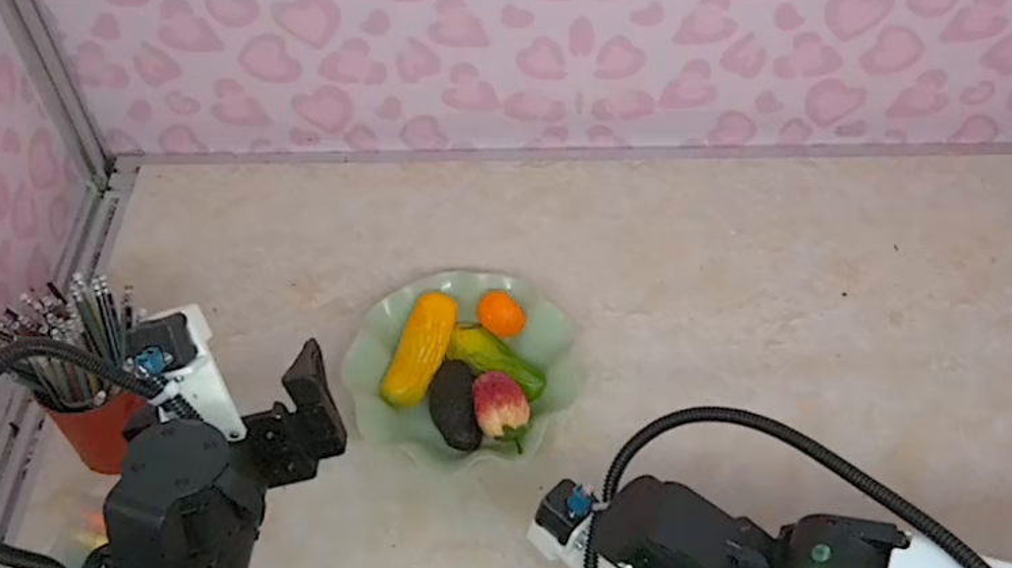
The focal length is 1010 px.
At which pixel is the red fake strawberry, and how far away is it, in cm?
(499, 403), 93.7 cm
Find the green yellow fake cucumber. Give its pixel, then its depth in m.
(482, 354), 1.001 m
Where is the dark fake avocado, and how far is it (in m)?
(452, 385), 0.985 m
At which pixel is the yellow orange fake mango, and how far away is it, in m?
(430, 334), 0.997 m
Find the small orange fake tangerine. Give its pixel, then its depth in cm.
(499, 309), 101.4 cm
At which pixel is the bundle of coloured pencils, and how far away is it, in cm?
(90, 311), 92.4 cm
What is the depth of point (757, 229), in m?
1.166
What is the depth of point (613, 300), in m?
1.098
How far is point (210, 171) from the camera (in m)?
1.235
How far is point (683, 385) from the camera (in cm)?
103.6
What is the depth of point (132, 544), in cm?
53.4
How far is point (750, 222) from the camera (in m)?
1.175
